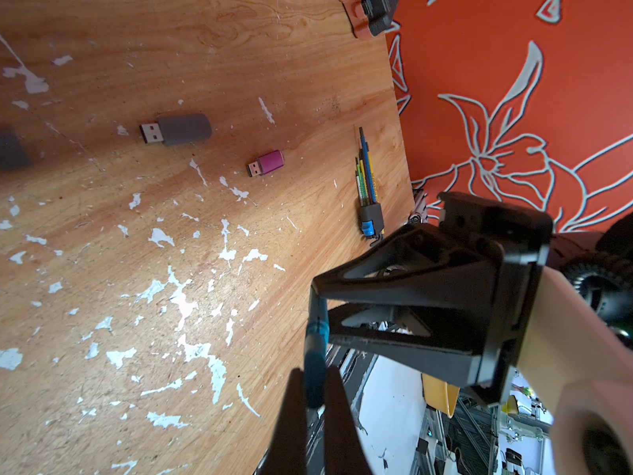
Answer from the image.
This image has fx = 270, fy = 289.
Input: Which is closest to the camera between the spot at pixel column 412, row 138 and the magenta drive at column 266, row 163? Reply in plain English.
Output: The magenta drive at column 266, row 163, I think.
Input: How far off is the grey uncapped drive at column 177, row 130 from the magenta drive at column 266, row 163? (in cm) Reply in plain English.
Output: About 8.7cm.
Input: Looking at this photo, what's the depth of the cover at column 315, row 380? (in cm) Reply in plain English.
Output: 8.9cm, roughly.
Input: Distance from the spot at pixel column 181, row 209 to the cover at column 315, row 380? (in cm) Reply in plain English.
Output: Around 17.2cm.
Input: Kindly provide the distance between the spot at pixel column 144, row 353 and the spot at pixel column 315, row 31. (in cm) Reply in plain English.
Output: I'd say 37.1cm.
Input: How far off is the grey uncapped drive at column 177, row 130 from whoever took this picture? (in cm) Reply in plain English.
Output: Somewhere near 19.8cm.
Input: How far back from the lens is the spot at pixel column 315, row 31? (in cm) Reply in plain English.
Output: Looks like 33.2cm.
